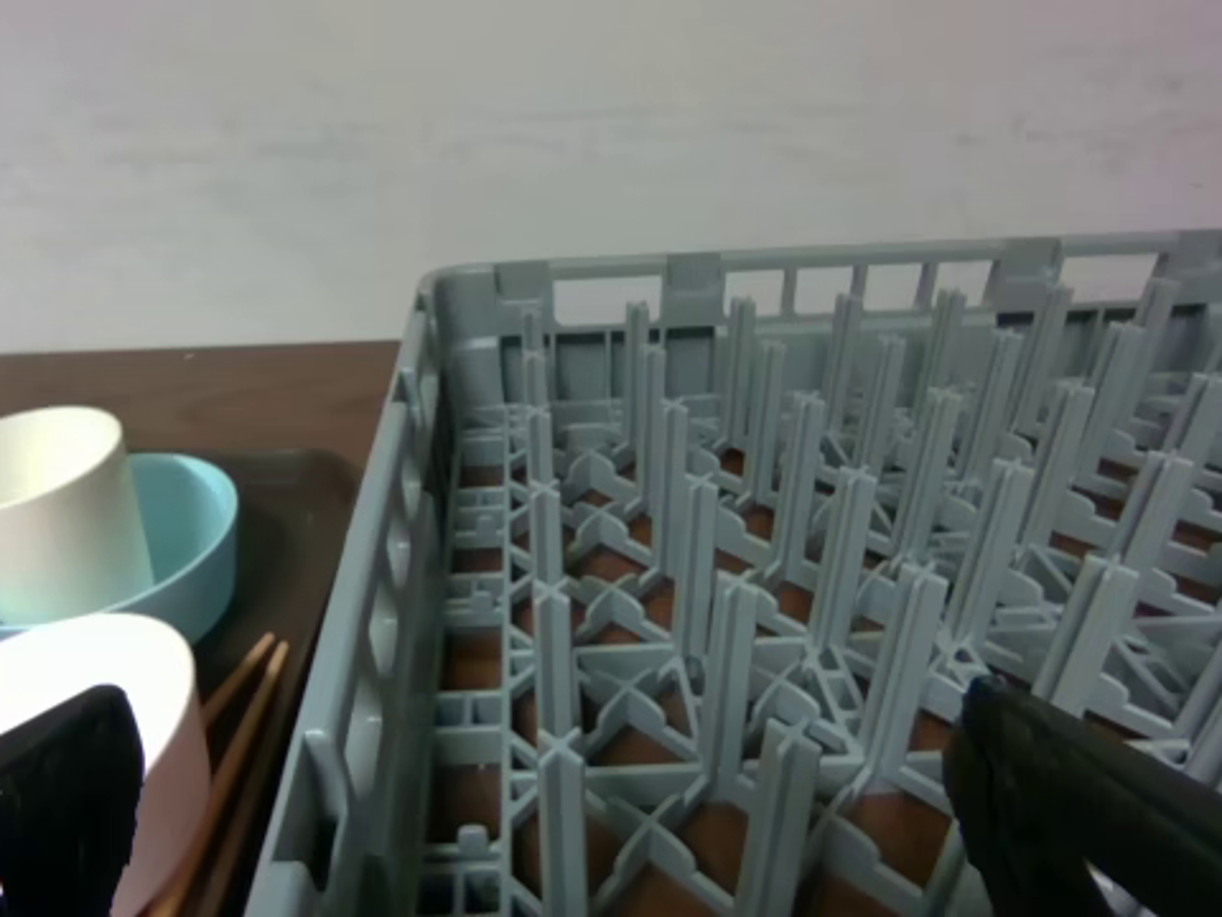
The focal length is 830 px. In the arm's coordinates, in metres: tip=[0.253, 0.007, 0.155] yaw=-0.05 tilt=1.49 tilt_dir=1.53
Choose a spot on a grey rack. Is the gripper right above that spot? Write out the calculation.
Grey rack: at (793, 587)
Spot straight below the gripper: below the image
Error right in the image: about 0.098 m
Error up in the image: about 0.209 m
Image right, in the arm's axes = (cos(yaw), sin(yaw)) = (cos(-0.05), sin(-0.05)) = (0.999, -0.050)
Image up, in the arm's axes = (-sin(yaw), cos(yaw)) = (0.050, 0.999)
Move = error right * image right + error up * image up = 0.098 * (0.999, -0.050) + 0.209 * (0.050, 0.999) = (0.108, 0.204) m
Goal = tip + move = (0.253, 0.007) + (0.108, 0.204) = (0.361, 0.211) m
Distance to move = sqrt(0.108^2 + 0.204^2) = 0.231 m
Lined up (within 0.02 m)? 0.231 >= 0.02, so no
